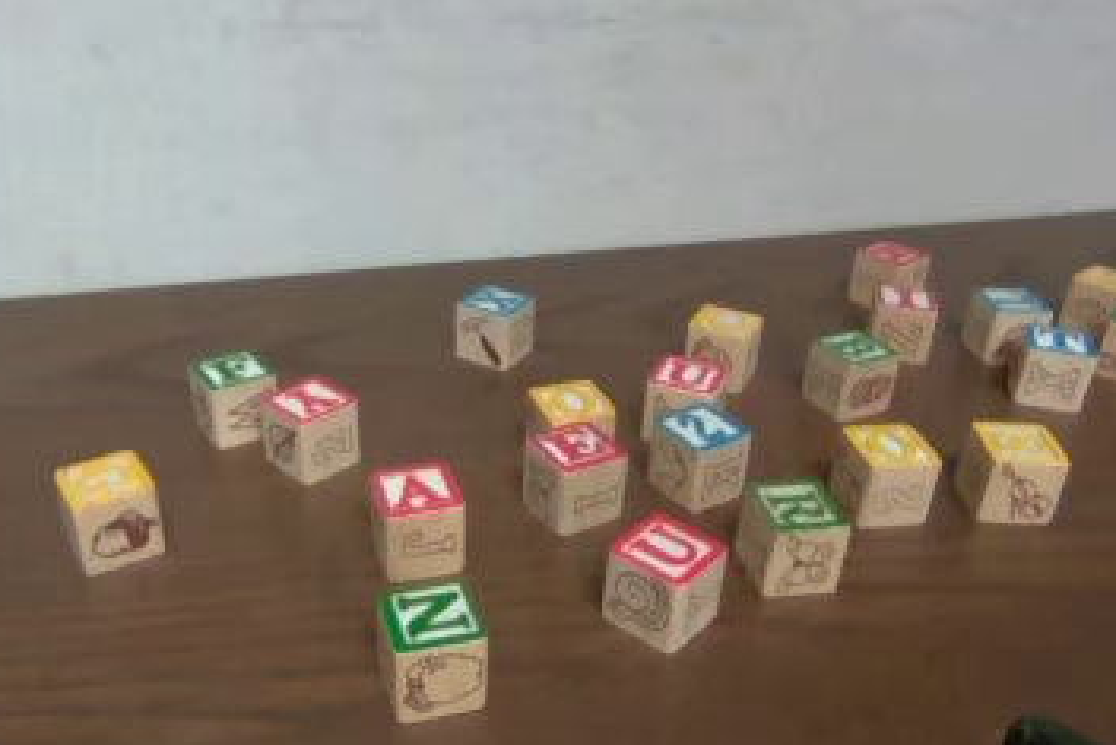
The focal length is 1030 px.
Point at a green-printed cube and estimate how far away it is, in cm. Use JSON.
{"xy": [432, 619], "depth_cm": 31.4}
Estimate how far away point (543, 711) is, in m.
0.322
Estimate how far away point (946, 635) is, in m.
0.353
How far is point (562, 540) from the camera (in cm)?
39.6
